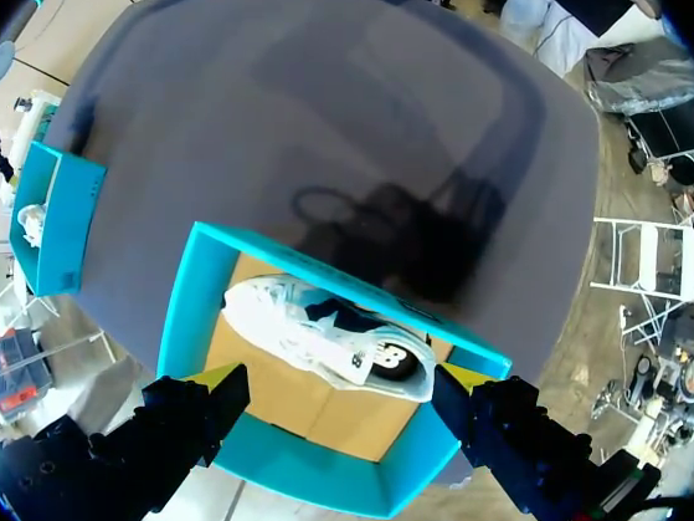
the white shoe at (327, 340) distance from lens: 0.269 m
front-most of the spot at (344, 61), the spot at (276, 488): the spot at (276, 488)
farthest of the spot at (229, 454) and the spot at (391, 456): the spot at (391, 456)
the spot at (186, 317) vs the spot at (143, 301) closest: the spot at (186, 317)
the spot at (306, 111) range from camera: 0.367 m
